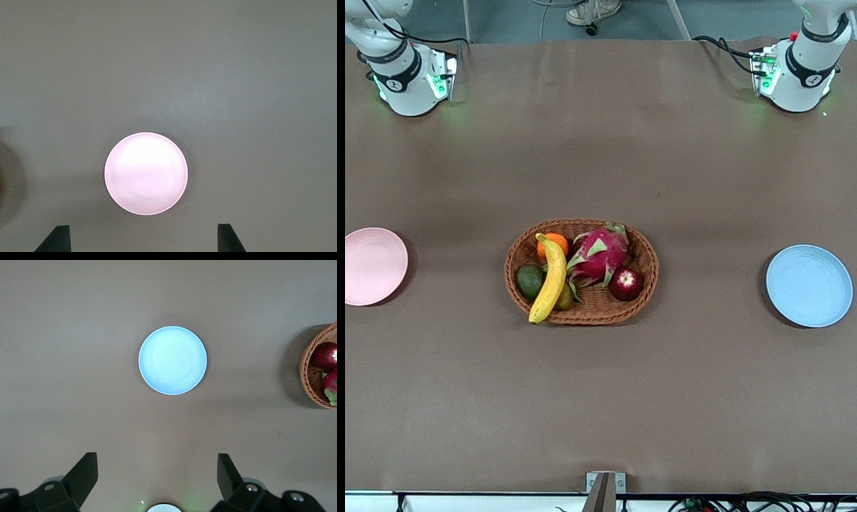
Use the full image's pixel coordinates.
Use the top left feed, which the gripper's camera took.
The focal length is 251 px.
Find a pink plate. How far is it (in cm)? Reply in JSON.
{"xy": [147, 172], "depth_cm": 60.9}
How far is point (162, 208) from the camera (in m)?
0.595
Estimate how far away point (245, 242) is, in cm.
61.7
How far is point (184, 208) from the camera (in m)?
0.616
